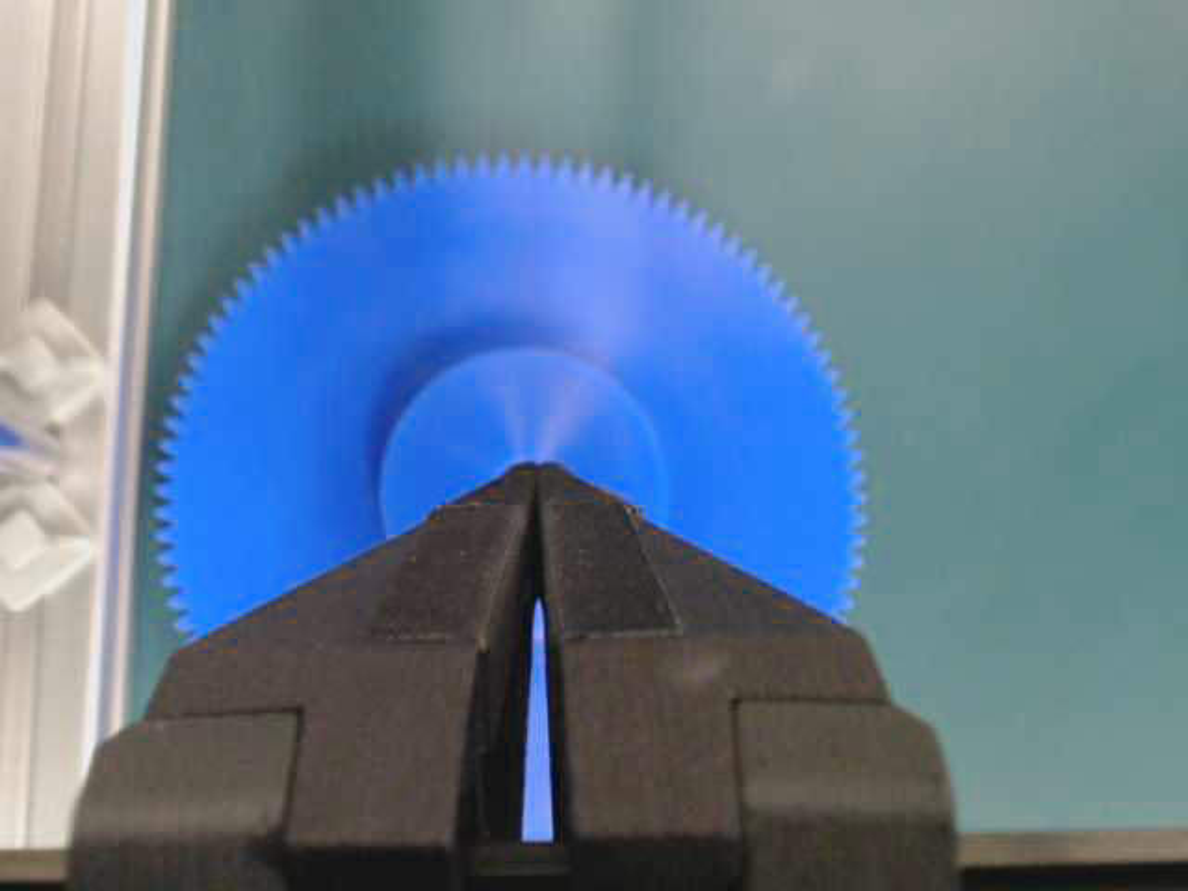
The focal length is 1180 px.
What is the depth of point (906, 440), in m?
0.291
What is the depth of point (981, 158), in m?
0.306
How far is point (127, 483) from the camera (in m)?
0.255
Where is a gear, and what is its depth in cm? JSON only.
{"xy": [479, 316], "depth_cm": 27.2}
